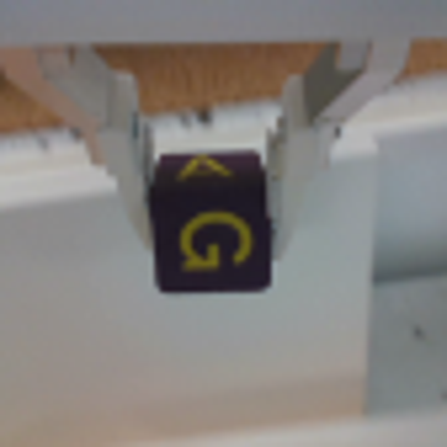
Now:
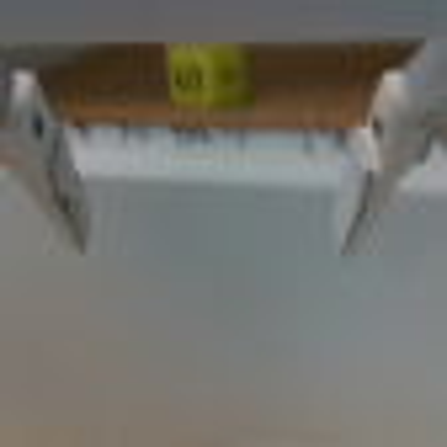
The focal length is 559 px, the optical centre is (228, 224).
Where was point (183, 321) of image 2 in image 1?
out of view
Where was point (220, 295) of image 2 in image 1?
[6, 311]
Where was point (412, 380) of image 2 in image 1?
[217, 336]
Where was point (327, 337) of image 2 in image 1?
[128, 321]
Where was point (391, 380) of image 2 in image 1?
[199, 340]
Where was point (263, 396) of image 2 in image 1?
[88, 382]
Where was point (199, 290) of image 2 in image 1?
out of view
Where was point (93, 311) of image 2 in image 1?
out of view
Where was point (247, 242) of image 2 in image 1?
[12, 258]
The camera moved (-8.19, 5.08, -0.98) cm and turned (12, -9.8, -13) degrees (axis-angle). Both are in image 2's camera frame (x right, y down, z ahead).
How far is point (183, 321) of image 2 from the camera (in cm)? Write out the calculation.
In image 1: out of view, so can't triangulate
Depth ≈ 34.6 cm
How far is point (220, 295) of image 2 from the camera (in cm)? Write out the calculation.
In image 1: (6, 311)
Lens distortion: small
With the camera's turn undone = (6, 311) rotated by (-12, 9.8, 13) degrees = (76, 385)
Shift in x = 76 - 220 = -144 px
Pixels from centre = 76 - 228 = -152 px
Depth = (focal length × move right - pixels from centre × move ahead) / shift = (559 × (-8.19) - (-152) × (-0.98)) / (-144) = (-4578.21 - 148.96) / (-144) = -4727.17 / (-144) = 32.8 cm
